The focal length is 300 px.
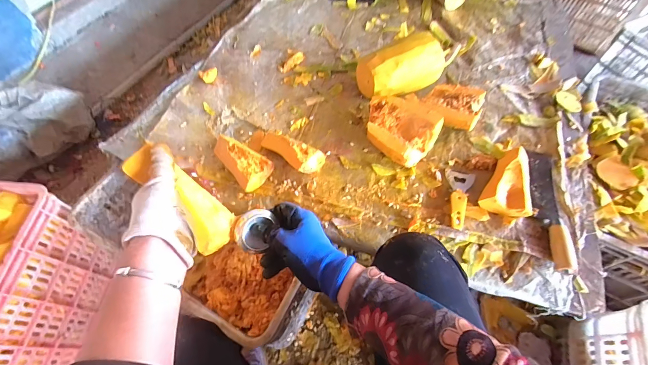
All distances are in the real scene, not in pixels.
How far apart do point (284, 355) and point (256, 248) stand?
475mm

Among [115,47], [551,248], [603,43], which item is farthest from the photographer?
[115,47]

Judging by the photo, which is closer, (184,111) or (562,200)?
(562,200)

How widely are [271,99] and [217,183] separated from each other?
27.1 cm

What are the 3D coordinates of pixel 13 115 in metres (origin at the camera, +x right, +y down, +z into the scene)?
(-0.986, -0.212, 0.949)

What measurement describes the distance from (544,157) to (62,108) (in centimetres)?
143.3

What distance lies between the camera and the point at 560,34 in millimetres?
839

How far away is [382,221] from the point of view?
22.94 inches

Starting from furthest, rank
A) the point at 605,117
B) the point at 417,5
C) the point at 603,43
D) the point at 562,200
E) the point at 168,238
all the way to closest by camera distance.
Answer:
the point at 603,43
the point at 417,5
the point at 605,117
the point at 562,200
the point at 168,238

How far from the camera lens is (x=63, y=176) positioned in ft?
3.46

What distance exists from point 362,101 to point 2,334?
86.1 cm

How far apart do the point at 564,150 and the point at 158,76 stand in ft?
4.90

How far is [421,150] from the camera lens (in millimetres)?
647

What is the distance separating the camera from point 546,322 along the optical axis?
717 millimetres

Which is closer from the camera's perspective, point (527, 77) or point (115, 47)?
point (527, 77)

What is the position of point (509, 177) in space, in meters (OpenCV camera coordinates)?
(0.366, -0.011, 0.589)

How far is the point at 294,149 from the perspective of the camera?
628mm

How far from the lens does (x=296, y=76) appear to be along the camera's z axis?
0.81m

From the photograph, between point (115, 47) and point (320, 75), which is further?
point (115, 47)

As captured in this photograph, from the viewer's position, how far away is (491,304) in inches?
29.88

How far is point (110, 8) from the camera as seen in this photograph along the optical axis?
1.49m

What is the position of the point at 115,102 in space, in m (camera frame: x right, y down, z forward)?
(-0.862, -0.330, 1.239)

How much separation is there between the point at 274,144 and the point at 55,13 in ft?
4.68
